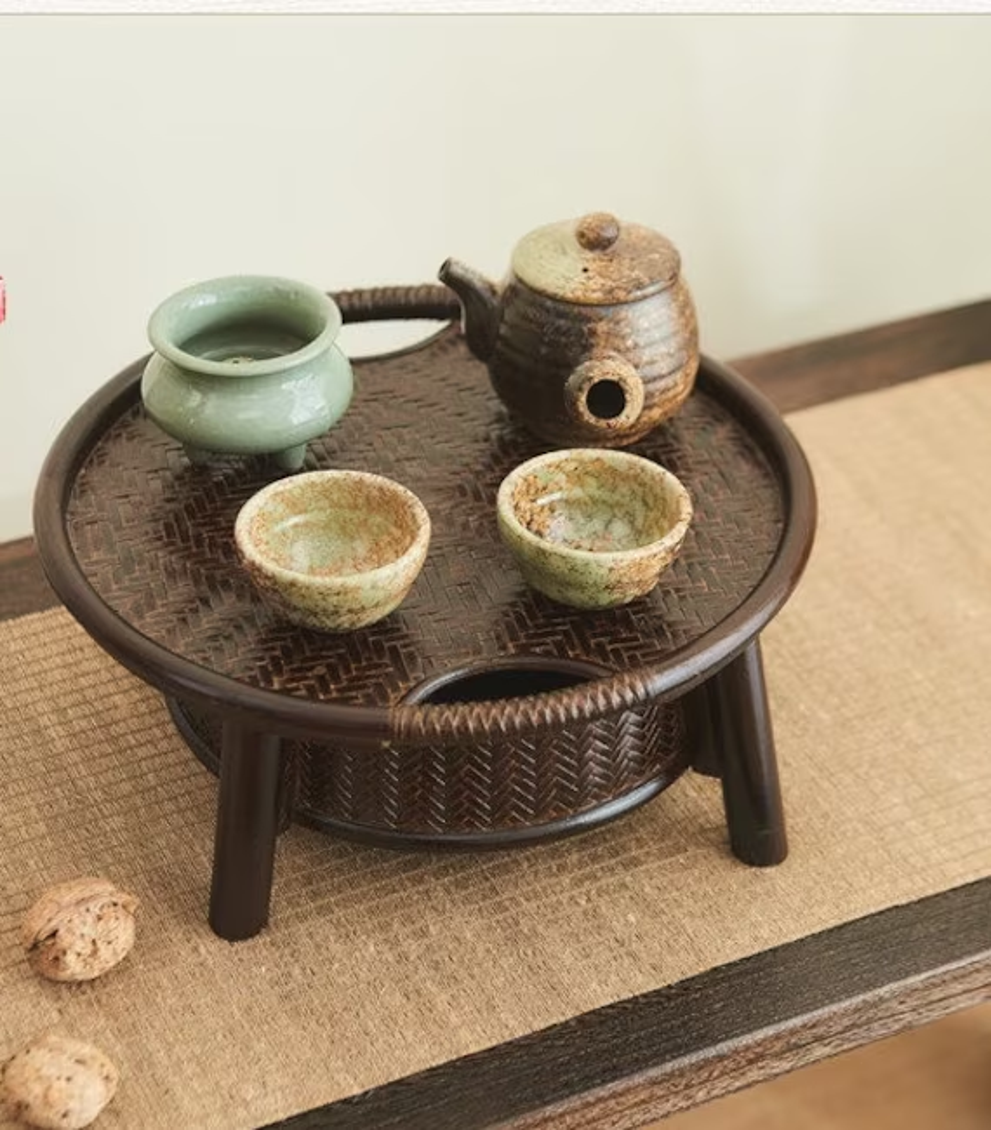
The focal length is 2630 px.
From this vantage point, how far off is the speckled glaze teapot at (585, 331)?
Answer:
1.012 m
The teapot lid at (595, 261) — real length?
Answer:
0.065 m
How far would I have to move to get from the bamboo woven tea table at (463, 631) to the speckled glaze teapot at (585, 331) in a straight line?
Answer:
0.133 m
